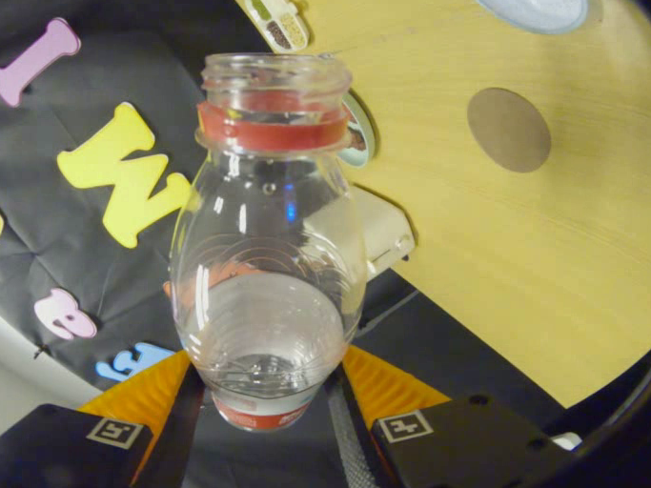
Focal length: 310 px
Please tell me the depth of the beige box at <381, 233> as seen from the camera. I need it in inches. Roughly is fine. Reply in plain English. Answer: From the lens, the beige box at <381, 233> is about 23 in away.
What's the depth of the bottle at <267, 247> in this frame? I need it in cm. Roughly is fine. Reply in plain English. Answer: The camera is separated from the bottle at <267, 247> by 8 cm.
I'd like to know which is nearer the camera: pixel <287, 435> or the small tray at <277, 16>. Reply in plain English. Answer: Of the two, pixel <287, 435> and the small tray at <277, 16>, the one nearest the camera is the small tray at <277, 16>.
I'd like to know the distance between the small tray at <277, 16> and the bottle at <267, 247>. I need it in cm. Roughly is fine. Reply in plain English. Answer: The straight-line distance between the small tray at <277, 16> and the bottle at <267, 247> is 48 cm.
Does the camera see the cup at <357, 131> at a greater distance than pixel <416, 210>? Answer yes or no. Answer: no
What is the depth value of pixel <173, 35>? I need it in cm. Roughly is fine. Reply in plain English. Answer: Pixel <173, 35> has a depth from the camera of 50 cm.
